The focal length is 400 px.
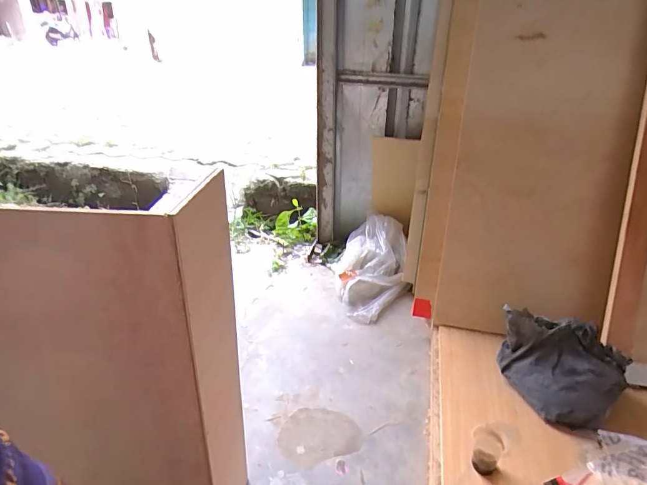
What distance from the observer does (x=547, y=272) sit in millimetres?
1164

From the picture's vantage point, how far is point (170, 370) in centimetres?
50.2

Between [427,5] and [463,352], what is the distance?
51.36 inches

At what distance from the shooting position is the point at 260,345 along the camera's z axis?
127.0 cm

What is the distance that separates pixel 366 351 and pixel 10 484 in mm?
1093

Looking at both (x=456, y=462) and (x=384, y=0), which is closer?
(x=456, y=462)

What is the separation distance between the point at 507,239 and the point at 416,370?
479 mm

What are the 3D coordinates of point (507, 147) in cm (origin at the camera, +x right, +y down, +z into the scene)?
(55.6, -28.5, 121.2)

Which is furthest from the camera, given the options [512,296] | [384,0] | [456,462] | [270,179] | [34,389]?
[270,179]

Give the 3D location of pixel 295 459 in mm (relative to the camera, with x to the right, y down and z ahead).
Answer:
(-66, 507, 937)

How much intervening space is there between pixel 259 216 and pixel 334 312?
3.128ft

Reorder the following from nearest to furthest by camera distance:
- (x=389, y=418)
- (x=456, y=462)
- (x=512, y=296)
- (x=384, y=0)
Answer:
(x=456, y=462)
(x=389, y=418)
(x=512, y=296)
(x=384, y=0)

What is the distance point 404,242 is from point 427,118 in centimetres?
48.3

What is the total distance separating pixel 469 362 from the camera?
44.78 inches

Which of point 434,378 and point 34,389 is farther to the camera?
point 434,378

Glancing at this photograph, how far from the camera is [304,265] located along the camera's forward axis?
1759 millimetres

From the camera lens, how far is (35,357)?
1.705ft

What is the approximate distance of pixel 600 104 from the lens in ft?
3.715

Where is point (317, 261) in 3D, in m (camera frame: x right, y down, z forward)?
(-0.028, 0.085, 1.785)

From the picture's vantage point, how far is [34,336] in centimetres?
50.8

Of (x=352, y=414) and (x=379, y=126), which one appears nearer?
(x=352, y=414)

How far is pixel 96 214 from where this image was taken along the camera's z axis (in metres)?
0.417

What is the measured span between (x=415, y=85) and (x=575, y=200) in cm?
81.5
